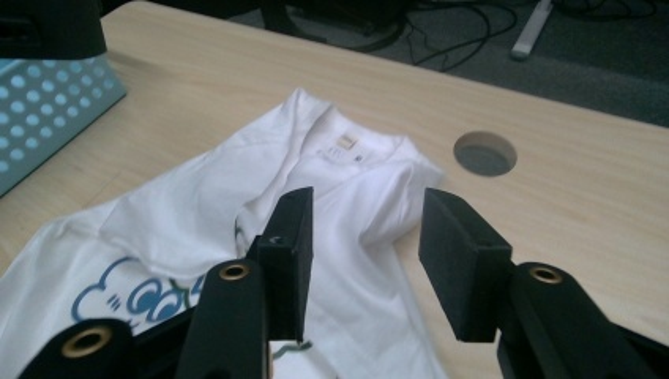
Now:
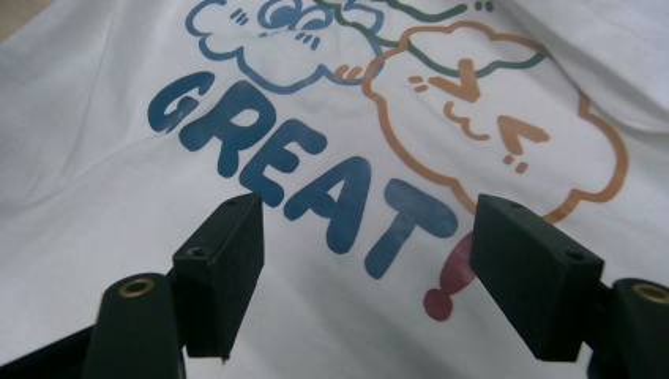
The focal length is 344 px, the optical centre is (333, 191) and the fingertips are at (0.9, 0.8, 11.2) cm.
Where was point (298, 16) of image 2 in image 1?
[157, 301]
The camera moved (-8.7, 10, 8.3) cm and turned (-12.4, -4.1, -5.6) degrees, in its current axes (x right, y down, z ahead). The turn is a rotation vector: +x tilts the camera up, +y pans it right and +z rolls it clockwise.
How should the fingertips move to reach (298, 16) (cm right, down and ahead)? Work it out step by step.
Same point in image 1: (157, 301)
Lens distortion: small
With the camera's turn undone = (157, 301) rotated by (12.4, 4.1, 5.6) degrees = (187, 206)
Parallax in y = 206 - 16 = 190 px
Pixels from centre = 206 - 191 = 15 px
Depth = (focal length · move down - pixels from centre · move ahead) / parallax = (344 · 10 - 15 · 8.3) / 190 = (3440 - 124.5) / 190 = 3315.5 / 190 = 17.4 cm
Right of the camera = (x - centre x) · depth / focal length = (298 - 333) · 17.4 / 344 = -1.8 cm
Down from the camera = (y - centre y) · depth / focal length = (16 - 191) · 17.4 / 344 = -8.9 cm
From the fingertips = (right, down, depth) - fingertips = (-1.8, -8.9, 17.4) - (0.9, 0.8, 11.2) = (-2.7, -9.7, 6.2) cm
If I closed now, would that point be between the fingertips? no
